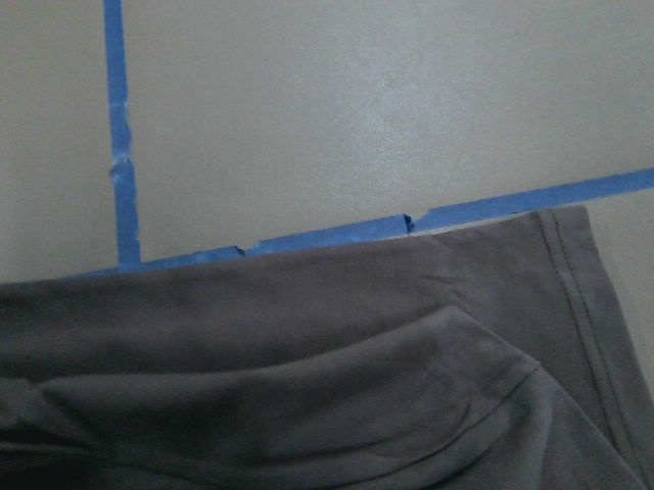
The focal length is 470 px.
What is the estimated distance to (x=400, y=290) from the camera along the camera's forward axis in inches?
7.97

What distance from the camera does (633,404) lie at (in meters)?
0.19

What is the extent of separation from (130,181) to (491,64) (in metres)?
0.19

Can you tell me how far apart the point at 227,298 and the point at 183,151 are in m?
0.08

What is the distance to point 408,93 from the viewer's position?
9.49 inches

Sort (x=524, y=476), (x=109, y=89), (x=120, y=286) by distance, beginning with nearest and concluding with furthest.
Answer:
(x=524, y=476) < (x=120, y=286) < (x=109, y=89)

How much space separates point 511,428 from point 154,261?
16.1 centimetres

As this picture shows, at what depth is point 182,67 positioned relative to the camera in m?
0.24

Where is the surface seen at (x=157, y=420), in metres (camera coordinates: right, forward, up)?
(-0.064, 0.177, -0.066)

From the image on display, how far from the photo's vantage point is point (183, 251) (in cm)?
20.7

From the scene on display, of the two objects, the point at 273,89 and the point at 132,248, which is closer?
the point at 132,248

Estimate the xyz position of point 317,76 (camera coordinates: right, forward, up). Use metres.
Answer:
(-0.006, 0.243, 0.086)

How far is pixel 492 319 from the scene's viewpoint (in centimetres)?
19.9

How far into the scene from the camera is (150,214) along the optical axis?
0.695 feet

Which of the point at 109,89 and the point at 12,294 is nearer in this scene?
the point at 12,294

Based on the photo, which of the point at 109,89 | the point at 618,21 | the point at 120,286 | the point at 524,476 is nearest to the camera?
the point at 524,476

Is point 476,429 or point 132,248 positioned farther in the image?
point 132,248

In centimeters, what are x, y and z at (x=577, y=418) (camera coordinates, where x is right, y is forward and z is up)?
(9.9, 18.7, -6.9)

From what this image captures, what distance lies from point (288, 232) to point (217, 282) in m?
0.04

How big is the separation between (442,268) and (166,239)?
12.2 cm

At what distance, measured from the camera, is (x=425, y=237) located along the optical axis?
0.21 metres

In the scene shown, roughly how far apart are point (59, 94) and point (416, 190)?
180mm

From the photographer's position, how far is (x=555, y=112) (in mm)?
240
